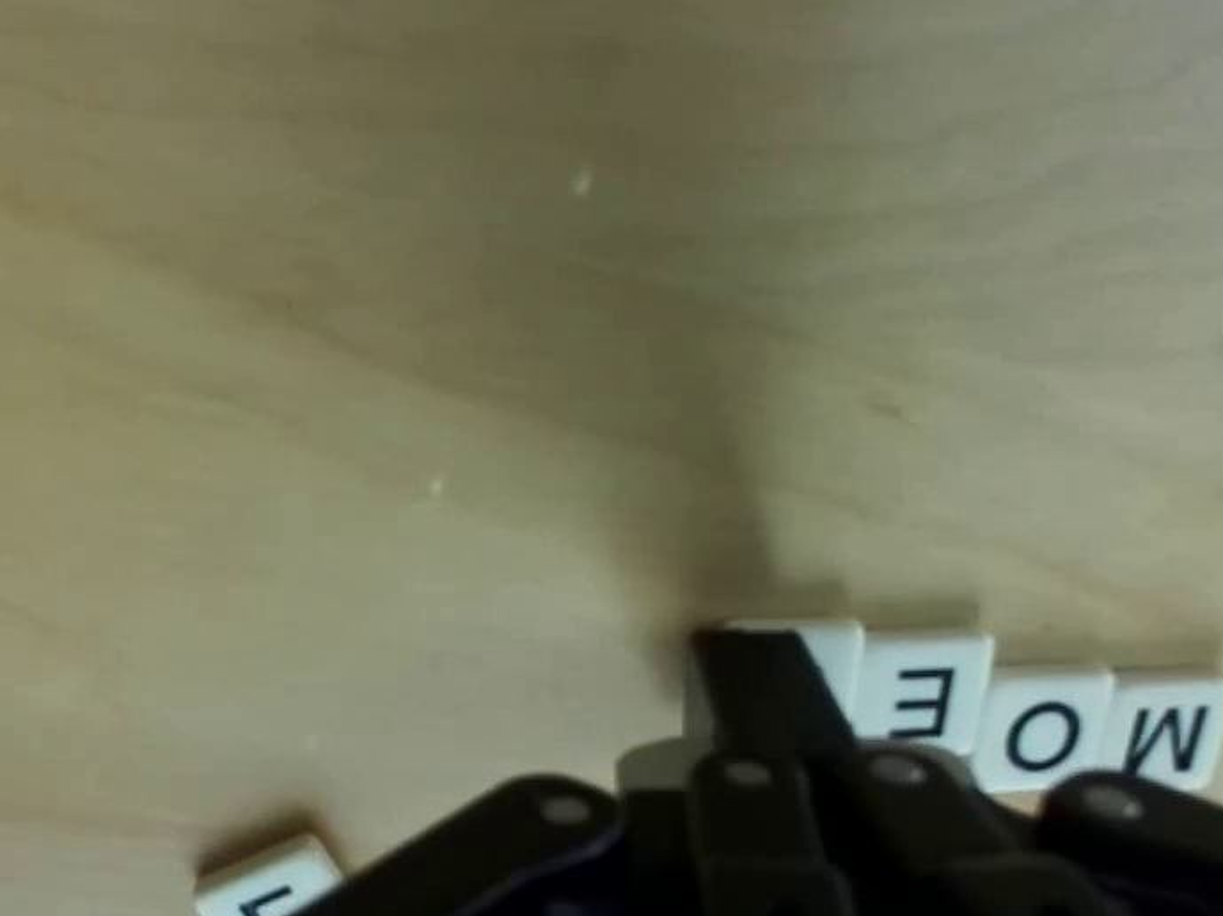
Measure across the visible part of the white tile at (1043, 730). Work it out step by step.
Actual size ≈ 1.8 cm
Edges: (980, 730), (1104, 730)
Apparent size = 1104 − 980 = 124 px
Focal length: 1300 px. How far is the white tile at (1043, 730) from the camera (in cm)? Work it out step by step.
Distance from the camera = focal length × actual size / apparent size = 1300 × 1.8 / 124 = 18.9 cm
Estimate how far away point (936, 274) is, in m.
0.156
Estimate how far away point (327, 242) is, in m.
0.145
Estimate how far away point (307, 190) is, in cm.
14.2
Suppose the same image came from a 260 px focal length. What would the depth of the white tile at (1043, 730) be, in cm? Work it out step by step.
Distance from the camera = focal length × actual size / apparent size = 260 × 1.8 / 124 = 3.8 cm
